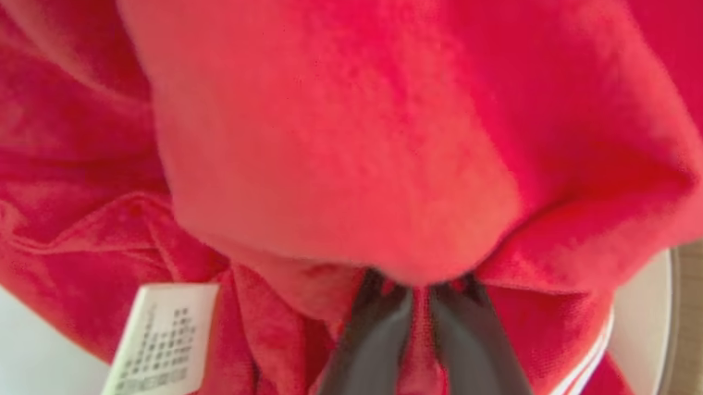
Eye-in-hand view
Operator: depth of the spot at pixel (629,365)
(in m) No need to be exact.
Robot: 0.11
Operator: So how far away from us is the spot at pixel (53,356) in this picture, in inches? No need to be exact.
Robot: 6
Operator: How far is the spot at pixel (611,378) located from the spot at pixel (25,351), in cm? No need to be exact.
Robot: 17
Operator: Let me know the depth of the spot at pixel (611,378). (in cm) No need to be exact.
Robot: 11
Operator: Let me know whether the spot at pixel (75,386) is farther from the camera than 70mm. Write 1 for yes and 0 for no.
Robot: 1
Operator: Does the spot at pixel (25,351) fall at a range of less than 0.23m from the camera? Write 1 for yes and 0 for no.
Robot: 1
